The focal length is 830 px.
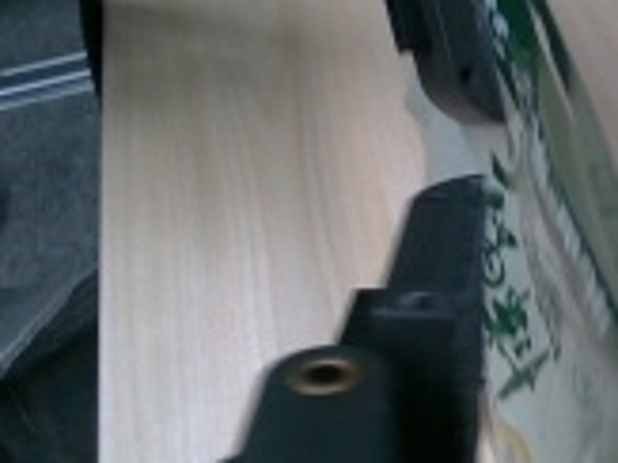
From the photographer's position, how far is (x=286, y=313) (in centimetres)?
29.1

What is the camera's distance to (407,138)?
1.034 feet

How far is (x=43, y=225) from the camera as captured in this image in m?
1.192

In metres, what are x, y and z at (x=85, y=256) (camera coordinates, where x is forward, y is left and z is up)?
(1.153, 0.276, -0.030)

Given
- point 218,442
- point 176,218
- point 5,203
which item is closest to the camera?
point 218,442

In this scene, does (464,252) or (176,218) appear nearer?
(464,252)

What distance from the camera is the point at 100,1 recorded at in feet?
1.310

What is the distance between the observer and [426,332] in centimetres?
7.7

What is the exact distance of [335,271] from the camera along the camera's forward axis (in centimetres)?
29.3

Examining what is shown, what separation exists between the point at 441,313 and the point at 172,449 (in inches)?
8.44

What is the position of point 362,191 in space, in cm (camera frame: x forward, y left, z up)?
(30.8, -2.0, 1.5)

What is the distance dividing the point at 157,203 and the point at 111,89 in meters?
0.067

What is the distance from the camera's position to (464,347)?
0.252 feet

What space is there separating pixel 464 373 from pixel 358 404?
1.3 centimetres

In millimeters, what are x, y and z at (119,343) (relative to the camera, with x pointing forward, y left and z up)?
(301, 61, -37)

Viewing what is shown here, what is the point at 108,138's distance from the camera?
353 millimetres

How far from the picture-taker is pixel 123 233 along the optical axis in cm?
32.5

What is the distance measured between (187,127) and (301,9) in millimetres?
73

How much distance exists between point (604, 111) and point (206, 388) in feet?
0.566

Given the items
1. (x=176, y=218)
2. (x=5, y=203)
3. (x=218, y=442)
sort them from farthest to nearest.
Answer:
(x=5, y=203)
(x=176, y=218)
(x=218, y=442)

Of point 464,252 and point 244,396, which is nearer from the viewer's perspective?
point 464,252
